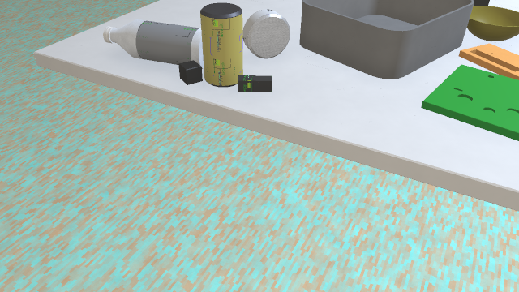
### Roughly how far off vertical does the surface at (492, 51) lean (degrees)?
89

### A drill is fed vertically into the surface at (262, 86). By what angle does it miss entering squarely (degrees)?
90

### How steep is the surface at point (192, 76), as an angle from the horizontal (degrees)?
90

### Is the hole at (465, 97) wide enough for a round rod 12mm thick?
yes

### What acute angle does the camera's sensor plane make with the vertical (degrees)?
35

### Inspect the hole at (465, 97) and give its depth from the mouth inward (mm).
5

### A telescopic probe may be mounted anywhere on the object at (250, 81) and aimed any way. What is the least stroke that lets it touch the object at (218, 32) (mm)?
4

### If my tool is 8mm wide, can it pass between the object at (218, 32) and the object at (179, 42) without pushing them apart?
yes

